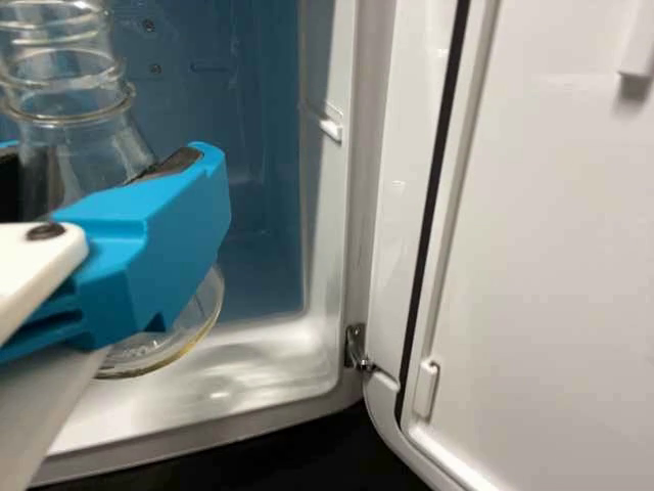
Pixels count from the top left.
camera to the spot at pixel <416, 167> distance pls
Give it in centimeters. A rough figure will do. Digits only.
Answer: 19
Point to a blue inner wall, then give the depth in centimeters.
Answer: <266, 154>, 41 centimetres
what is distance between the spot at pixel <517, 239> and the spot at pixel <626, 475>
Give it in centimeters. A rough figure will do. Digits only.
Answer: 10
